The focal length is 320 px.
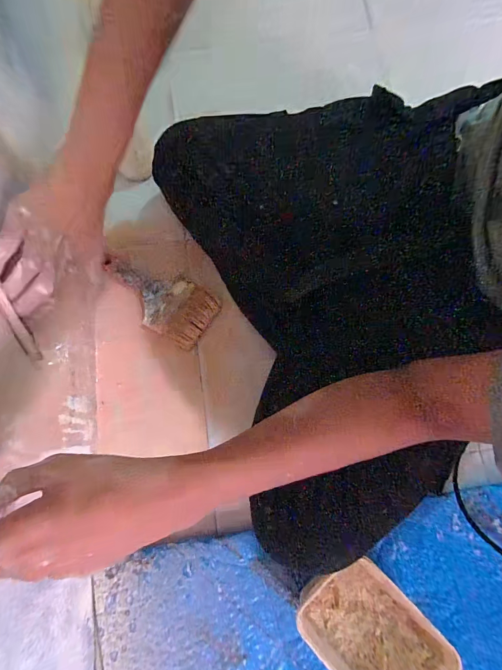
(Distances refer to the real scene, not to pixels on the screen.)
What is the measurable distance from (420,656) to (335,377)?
35.4 cm

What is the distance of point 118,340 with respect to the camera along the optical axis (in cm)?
49.8

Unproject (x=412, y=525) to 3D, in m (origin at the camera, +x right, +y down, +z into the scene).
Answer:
(0.221, 0.267, 0.432)

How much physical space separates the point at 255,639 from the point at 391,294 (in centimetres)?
49.5

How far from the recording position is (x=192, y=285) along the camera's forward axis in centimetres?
51.3

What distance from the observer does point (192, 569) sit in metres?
0.391

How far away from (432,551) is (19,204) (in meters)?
0.636

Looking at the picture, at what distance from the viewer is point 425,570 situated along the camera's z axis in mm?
419

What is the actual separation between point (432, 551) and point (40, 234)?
608 millimetres

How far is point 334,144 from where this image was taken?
47.4 cm

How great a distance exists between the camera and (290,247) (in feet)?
1.669

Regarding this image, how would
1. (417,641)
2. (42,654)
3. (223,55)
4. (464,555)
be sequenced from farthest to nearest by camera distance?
(223,55) → (464,555) → (417,641) → (42,654)

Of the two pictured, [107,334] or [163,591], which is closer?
[163,591]

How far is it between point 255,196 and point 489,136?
279 mm

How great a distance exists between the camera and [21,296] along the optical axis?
0.944ft

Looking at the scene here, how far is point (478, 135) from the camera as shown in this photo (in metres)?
0.430

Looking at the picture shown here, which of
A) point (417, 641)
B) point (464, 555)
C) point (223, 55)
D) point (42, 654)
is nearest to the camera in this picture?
point (42, 654)

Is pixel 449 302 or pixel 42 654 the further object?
pixel 449 302

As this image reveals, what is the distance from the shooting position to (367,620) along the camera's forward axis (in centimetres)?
38.2

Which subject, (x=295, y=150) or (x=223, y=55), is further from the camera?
(x=223, y=55)

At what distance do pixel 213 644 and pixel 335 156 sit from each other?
665mm

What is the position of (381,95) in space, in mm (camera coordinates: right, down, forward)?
(159, -291, 459)

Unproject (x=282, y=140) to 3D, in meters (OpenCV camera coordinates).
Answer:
(0.038, -0.257, 0.480)
